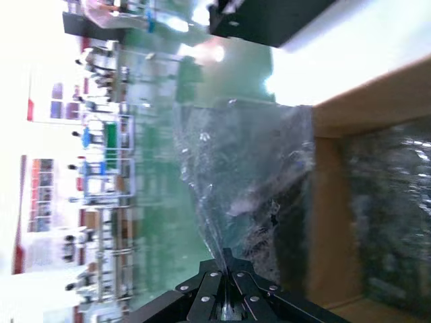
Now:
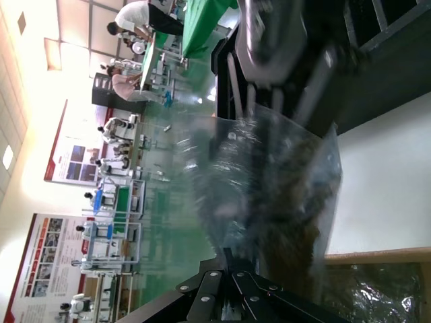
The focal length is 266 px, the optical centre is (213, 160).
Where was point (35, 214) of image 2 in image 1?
[24, 156]
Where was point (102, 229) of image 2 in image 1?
[94, 167]
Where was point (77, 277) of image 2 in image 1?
[76, 212]
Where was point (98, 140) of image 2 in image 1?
[77, 72]
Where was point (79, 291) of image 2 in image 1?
[80, 224]
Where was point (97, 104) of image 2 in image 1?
[70, 34]
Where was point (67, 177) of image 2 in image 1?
[50, 117]
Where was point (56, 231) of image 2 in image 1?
[48, 171]
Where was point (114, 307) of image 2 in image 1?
[116, 237]
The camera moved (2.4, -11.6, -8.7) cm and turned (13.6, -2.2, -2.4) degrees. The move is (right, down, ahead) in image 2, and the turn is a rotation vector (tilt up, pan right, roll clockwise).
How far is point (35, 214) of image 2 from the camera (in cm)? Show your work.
Match in image 1: (24, 156)
Lens distortion: small
With the camera's turn undone = (24, 156) rotated by (-13.6, 2.2, 2.4) degrees = (34, 212)
Shift in y = 212 - 214 = -2 px, too small to triangulate
Depth ≈ 634.6 cm
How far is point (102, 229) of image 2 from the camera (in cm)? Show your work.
Match in image 1: (94, 167)
Lens distortion: small
With the camera's turn undone = (94, 167) rotated by (-13.6, 2.2, 2.4) degrees = (101, 226)
Shift in y = 226 - 229 = -3 px, too small to triangulate
Depth ≈ 537.0 cm
